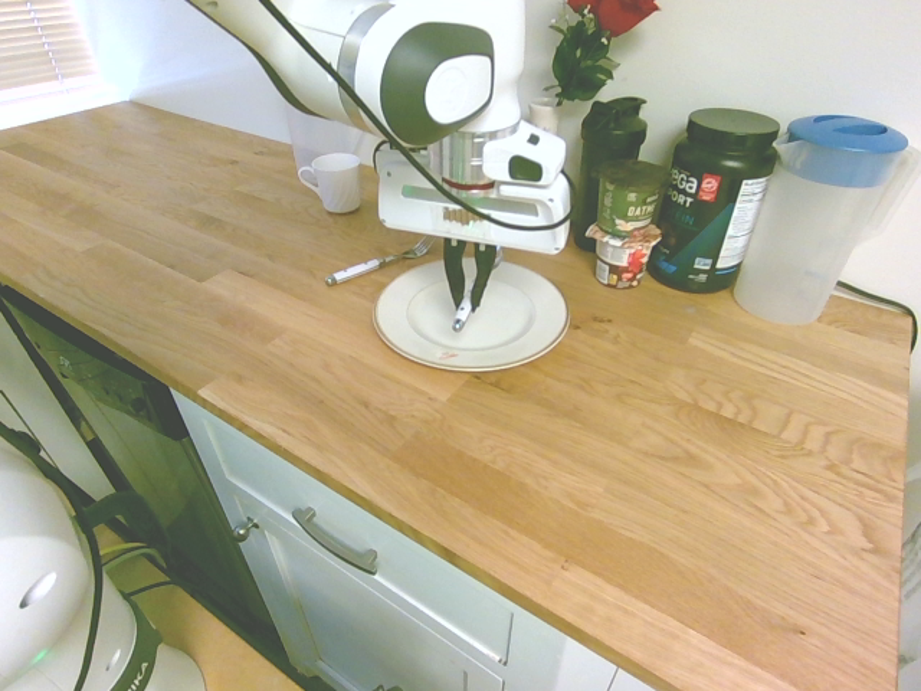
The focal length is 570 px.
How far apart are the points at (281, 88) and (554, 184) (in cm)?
24.9
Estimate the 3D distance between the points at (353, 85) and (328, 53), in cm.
3.3
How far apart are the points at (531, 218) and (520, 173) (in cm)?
5.4
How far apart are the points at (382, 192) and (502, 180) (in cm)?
13.3
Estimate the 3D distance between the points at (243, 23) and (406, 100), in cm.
13.1
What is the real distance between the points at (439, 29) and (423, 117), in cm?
5.7
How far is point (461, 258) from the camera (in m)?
0.615
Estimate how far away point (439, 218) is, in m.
0.583
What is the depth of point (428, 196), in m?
0.572
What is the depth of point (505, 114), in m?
0.491
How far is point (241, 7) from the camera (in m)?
0.395
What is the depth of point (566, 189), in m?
0.537
